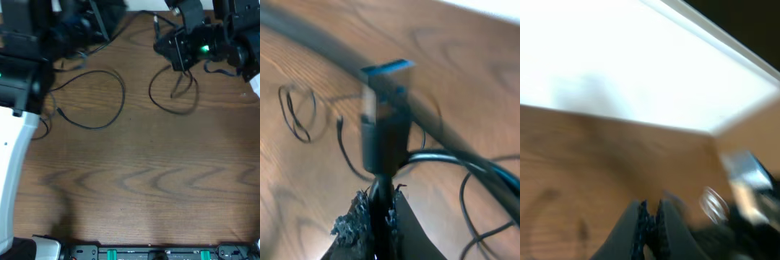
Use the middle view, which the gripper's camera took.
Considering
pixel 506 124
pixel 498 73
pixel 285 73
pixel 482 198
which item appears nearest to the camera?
pixel 482 198

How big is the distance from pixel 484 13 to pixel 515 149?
28.3cm

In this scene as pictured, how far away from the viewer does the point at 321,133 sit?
516 millimetres

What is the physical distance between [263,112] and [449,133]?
0.478m

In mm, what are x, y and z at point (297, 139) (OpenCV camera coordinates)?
(-216, 23, 534)

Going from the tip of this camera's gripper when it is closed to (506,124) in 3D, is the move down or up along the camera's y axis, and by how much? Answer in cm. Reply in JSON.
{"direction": "up", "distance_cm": 4.3}

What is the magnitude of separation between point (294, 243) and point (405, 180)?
0.856 feet

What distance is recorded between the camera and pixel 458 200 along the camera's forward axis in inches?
15.33

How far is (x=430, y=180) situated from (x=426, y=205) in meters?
0.042

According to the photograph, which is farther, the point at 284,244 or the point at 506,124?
the point at 284,244

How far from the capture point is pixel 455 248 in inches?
14.55

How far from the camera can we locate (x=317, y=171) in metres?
0.490

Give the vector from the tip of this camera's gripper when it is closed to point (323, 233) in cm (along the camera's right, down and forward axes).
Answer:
(-12.2, 16.6, 34.8)

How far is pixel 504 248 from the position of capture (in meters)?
0.352

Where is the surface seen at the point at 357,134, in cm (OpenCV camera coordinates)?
(-6.9, 1.0, 48.7)

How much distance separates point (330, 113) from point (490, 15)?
387 mm

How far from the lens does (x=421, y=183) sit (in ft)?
1.364

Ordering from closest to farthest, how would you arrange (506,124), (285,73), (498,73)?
(506,124), (498,73), (285,73)

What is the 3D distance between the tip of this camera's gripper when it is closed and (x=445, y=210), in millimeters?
327

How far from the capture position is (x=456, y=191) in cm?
39.5

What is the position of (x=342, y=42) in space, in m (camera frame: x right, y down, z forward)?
(-0.123, -0.223, 0.586)

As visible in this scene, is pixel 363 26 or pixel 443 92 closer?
pixel 443 92

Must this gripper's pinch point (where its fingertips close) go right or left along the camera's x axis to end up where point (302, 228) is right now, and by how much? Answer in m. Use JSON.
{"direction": "left", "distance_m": 0.170}

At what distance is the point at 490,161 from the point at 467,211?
0.088 m

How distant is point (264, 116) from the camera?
0.594 meters

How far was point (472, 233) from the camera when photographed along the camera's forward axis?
0.369 m

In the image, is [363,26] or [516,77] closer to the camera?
[516,77]
